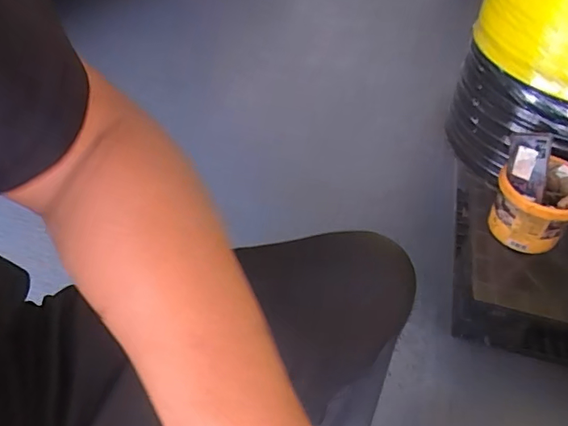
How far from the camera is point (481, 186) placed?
1136mm

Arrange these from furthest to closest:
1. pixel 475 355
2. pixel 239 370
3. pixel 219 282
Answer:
pixel 475 355, pixel 219 282, pixel 239 370

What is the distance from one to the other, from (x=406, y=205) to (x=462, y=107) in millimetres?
557

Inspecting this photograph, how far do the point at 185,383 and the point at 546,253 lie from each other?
1007 mm

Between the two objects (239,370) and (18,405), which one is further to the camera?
(18,405)

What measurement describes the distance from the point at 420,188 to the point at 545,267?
2.119 ft

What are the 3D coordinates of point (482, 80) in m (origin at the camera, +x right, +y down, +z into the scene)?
(0.463, -0.310, 1.037)

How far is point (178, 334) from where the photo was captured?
20.9 cm

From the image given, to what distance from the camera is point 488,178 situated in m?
1.118

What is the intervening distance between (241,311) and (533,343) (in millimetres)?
977

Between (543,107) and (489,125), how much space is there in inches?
4.80

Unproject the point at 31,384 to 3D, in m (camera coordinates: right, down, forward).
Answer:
(-0.188, 0.128, 0.350)

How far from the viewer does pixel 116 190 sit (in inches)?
9.38

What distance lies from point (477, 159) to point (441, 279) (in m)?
0.320

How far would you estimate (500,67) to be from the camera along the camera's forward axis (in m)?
0.999

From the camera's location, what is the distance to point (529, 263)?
980mm

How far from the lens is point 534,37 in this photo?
1.039 m

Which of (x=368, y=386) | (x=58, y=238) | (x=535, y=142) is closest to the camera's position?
(x=58, y=238)

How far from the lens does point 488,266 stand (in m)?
0.964

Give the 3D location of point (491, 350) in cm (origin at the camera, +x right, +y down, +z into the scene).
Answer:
(46.6, 30.9, 99.6)

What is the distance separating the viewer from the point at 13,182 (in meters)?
0.220

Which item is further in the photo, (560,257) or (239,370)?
(560,257)
